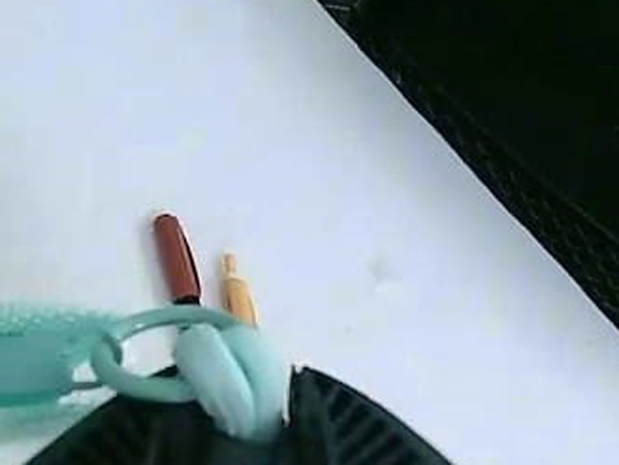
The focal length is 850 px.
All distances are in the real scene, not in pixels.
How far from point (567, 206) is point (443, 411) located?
11.49 inches

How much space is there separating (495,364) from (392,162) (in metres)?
0.124

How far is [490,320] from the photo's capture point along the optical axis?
1.478 feet

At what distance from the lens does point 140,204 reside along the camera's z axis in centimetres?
39.1

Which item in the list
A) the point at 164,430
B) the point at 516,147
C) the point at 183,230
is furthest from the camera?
the point at 516,147

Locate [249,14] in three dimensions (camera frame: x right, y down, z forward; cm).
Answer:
(-3.5, -12.5, 48.6)

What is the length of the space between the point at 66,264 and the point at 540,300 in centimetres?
26.0

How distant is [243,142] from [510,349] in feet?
0.580

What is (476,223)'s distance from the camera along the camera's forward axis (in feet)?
1.581

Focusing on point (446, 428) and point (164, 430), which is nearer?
point (164, 430)

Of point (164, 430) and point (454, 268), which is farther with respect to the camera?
point (454, 268)

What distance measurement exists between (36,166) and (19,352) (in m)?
0.260

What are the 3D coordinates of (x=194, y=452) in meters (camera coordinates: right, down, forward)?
(-0.016, 0.031, 0.118)

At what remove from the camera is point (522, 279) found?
476 mm

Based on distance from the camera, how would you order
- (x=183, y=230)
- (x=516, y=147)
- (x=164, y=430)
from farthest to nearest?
(x=516, y=147) → (x=183, y=230) → (x=164, y=430)

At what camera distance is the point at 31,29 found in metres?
0.415

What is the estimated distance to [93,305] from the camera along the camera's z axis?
35.4cm

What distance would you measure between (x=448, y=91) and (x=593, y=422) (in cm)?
30.2

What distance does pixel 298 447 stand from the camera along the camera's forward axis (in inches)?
4.72

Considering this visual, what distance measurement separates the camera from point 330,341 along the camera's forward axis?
0.400m

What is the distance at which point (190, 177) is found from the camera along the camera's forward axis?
1.351ft

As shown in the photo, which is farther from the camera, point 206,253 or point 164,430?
point 206,253

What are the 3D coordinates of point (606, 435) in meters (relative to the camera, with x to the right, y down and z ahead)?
(0.155, 0.106, 0.446)
